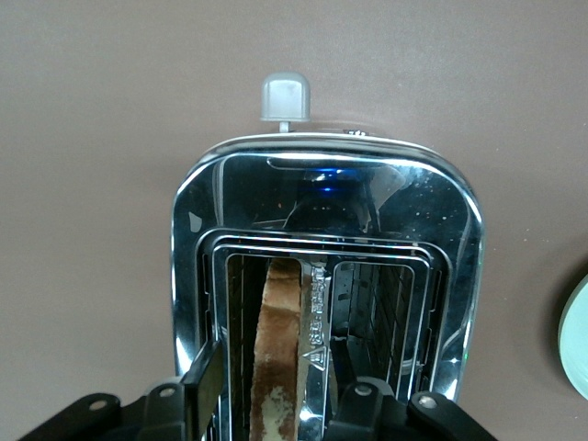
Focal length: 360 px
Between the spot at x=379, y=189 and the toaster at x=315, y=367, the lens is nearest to the spot at x=379, y=189.
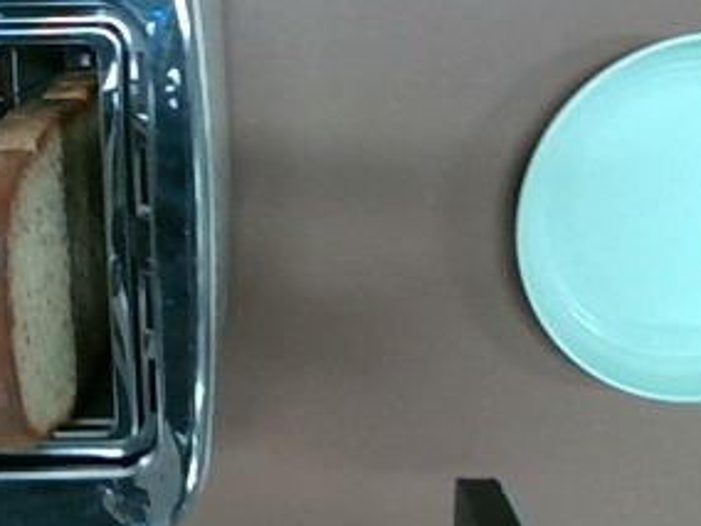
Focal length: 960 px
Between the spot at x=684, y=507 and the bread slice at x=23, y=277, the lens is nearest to the bread slice at x=23, y=277.
